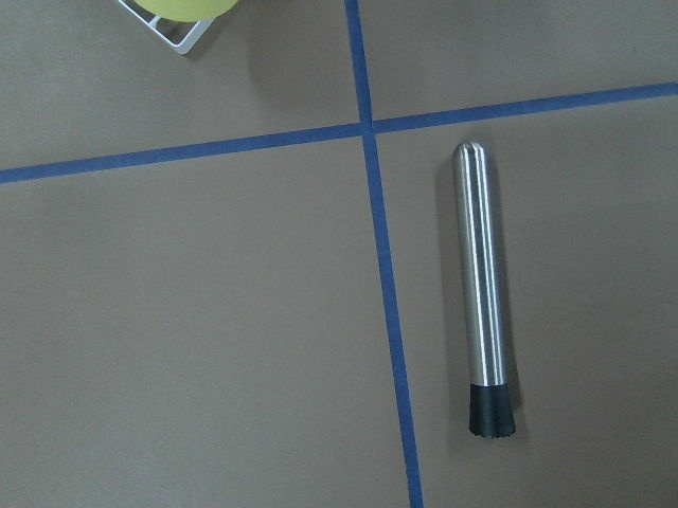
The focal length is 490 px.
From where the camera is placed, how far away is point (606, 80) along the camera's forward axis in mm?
366

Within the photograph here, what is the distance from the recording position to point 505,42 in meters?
0.366

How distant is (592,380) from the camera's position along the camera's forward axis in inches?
14.54

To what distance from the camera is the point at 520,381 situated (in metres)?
0.370

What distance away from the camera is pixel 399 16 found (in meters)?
0.366

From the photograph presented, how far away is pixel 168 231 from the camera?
1.212 ft

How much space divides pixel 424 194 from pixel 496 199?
0.054 metres

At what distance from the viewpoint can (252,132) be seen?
36.8cm

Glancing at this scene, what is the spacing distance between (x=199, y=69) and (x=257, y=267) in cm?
15.4

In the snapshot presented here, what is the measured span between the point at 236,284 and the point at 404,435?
170 mm

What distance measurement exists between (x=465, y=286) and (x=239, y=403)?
0.190m

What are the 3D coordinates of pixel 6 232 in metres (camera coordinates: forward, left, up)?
(0.370, 0.251, 0.019)

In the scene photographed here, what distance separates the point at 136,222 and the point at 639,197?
377 mm

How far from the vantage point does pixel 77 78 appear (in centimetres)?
36.8

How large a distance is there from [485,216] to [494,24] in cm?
14.5

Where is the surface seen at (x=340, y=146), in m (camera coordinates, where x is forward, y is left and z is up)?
(0.368, -0.001, 0.082)

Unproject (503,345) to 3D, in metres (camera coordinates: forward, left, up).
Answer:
(0.353, -0.118, -0.064)

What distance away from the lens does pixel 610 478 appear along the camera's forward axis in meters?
0.370
